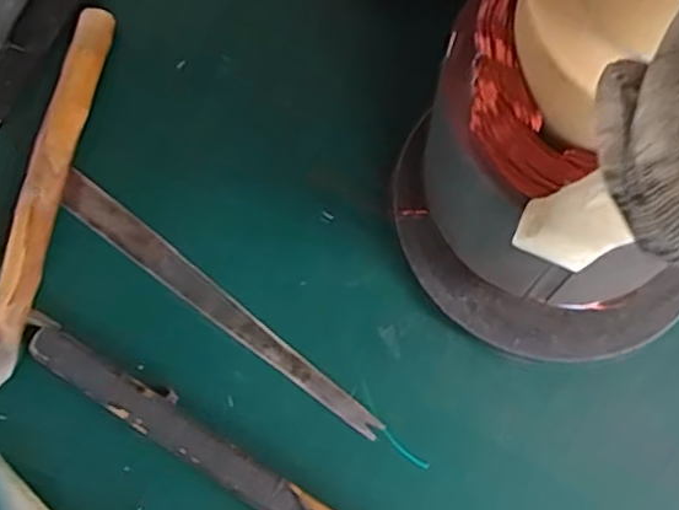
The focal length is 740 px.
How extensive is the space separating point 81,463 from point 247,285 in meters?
0.14

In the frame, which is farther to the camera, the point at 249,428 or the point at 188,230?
the point at 188,230

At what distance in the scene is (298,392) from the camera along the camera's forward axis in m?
0.44

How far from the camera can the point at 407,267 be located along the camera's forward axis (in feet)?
1.50

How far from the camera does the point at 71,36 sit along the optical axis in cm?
49.9

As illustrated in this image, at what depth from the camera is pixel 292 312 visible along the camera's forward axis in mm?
449

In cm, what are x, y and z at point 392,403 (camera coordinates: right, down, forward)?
(3.1, 8.8, 43.0)

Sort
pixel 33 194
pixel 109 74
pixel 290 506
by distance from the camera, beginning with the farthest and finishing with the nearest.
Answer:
pixel 109 74 > pixel 33 194 > pixel 290 506

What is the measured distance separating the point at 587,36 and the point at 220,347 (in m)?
0.28

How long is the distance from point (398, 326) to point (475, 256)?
0.08m

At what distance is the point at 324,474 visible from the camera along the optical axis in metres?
0.41

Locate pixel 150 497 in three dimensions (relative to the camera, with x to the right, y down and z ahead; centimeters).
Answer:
(-10.7, 13.7, 41.5)

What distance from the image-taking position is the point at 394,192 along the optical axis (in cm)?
46.5

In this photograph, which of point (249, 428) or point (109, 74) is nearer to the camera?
point (249, 428)

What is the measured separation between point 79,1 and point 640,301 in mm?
414

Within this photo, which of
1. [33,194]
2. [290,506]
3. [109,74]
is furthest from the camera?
[109,74]

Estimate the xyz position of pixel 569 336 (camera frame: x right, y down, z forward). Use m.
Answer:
(0.136, 0.048, 0.430)

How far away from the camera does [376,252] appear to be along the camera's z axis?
46.4cm

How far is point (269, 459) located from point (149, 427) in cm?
7.0

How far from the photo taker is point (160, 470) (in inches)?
16.57

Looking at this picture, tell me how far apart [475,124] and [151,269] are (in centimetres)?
22.7

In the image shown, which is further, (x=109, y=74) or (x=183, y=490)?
(x=109, y=74)

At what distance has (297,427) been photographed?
42.9 centimetres
